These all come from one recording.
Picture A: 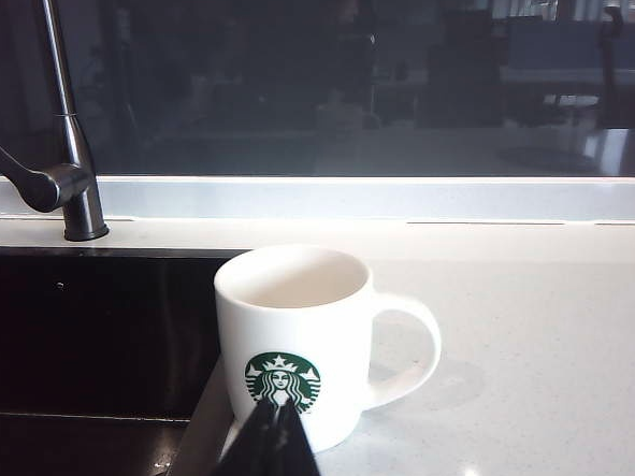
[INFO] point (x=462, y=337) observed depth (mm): 367
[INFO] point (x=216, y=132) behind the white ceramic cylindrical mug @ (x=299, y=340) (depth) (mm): 377
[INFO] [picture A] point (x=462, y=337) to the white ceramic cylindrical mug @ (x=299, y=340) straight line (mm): 182
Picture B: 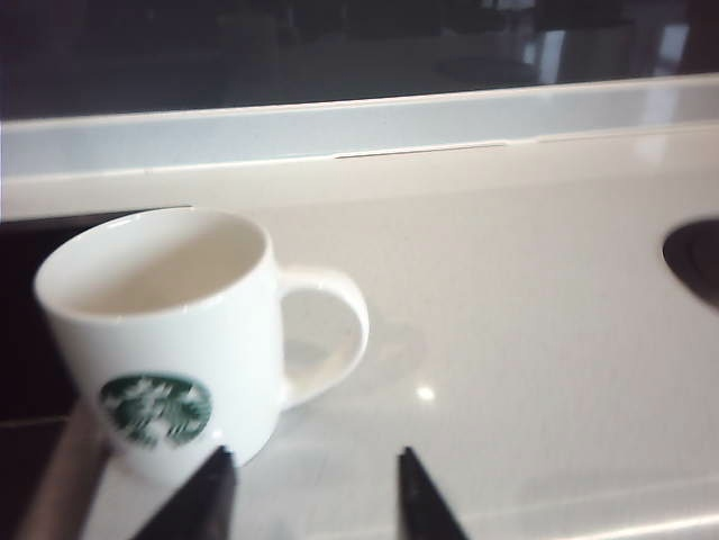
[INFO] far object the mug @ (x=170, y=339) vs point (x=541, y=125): point (x=541, y=125)
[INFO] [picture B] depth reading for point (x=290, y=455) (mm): 226
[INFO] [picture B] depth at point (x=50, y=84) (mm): 490
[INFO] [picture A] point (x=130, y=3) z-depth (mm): 562
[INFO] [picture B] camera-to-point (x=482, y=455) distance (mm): 224
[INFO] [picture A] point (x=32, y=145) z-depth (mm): 635
